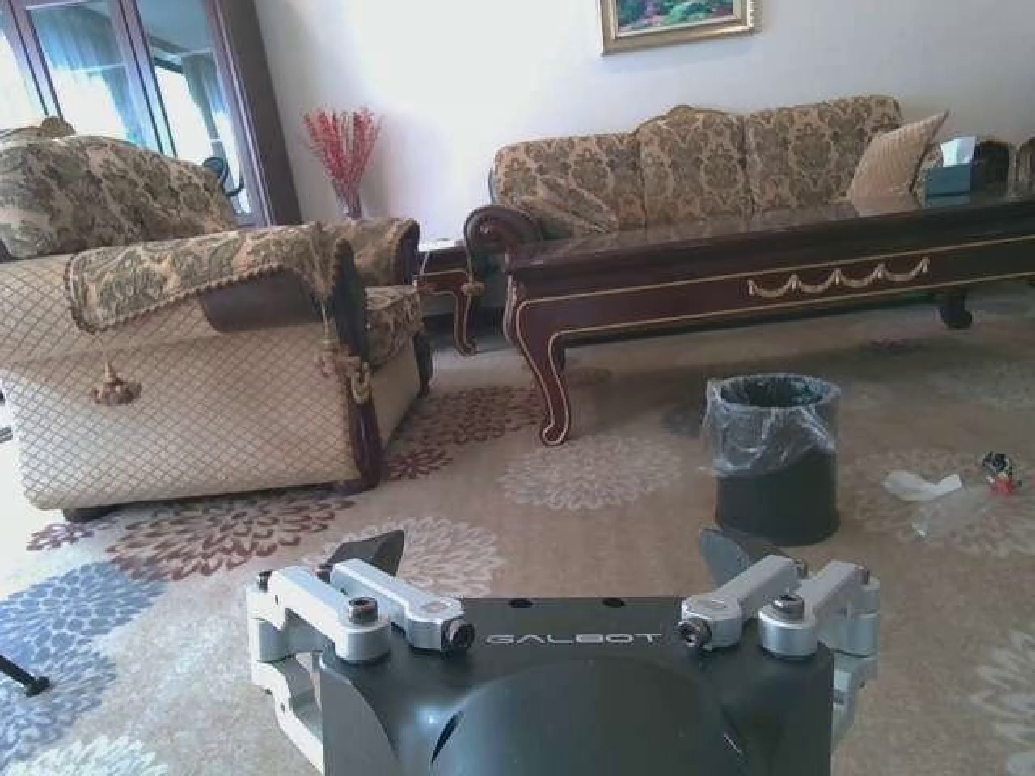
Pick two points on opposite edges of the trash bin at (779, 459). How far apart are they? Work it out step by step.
Actual size ≈ 20.2 cm
Edge pixels: (713, 459), (834, 460)
Size in pixels = √((834 − 713)² + (460 − 459)²) = 121 px
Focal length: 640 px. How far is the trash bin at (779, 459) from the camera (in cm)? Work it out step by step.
Distance from the camera = focal length × actual size ÷ size in pixels = 640 × 20.2 ÷ 121 = 106.8 cm
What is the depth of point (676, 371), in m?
2.304
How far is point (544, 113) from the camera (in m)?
3.441
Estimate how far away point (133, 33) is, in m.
2.996
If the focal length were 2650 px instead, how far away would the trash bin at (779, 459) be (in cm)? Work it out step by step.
Distance from the camera = focal length × actual size ÷ size in pixels = 2650 × 20.2 ÷ 121 = 442.4 cm
